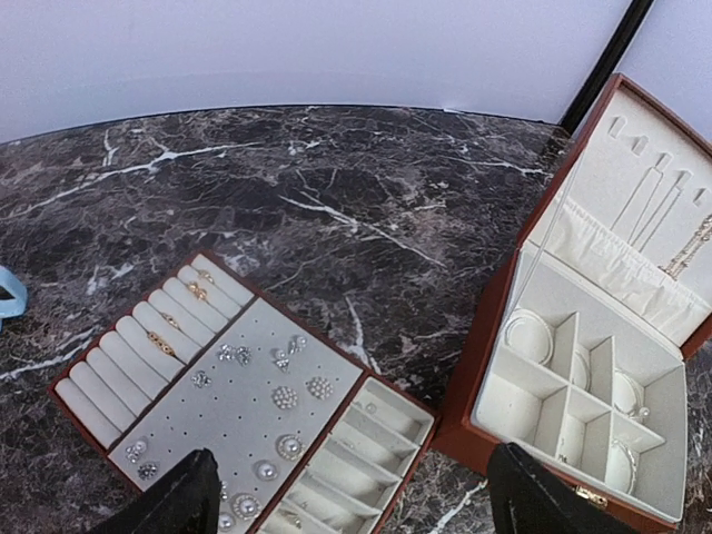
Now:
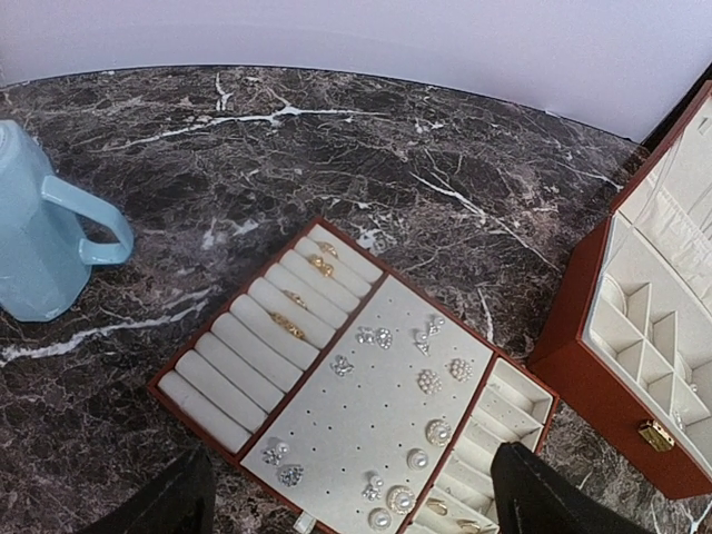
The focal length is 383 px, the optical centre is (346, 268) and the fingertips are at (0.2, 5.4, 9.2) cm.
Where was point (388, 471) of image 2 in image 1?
[237, 478]
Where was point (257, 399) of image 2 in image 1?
[128, 404]
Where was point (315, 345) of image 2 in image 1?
[181, 360]
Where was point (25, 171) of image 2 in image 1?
out of view
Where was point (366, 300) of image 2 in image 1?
[233, 321]
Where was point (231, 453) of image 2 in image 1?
[103, 448]
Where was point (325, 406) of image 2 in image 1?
[183, 414]
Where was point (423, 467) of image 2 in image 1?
[272, 479]
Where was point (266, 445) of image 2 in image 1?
[129, 443]
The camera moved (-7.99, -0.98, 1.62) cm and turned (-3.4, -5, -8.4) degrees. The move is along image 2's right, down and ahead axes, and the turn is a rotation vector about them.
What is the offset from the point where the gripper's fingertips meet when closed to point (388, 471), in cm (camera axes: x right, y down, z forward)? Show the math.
Match in image 1: (237, 478)
Lens distortion: too large to triangulate
Depth by eye ≈ 18.2 cm
Right of the camera ≈ 2.2 cm
Down from the camera ≈ 10.7 cm
Offset = (right, down, depth) − fingertips = (2.2, 10.7, 18.2) − (0.2, 5.4, 9.2) = (2.0, 5.3, 9.0) cm
Between the fingers? no
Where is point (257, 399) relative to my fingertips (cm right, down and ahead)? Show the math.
Match in image 1: (128, 404)
Lens distortion: too large to triangulate
Depth by eye ≈ 18.8 cm
Right of the camera ≈ -4.6 cm
Down from the camera ≈ 6.9 cm
Offset = (right, down, depth) − fingertips = (-4.6, 6.9, 18.8) − (0.2, 5.4, 9.2) = (-4.8, 1.5, 9.6) cm
Between the fingers? no
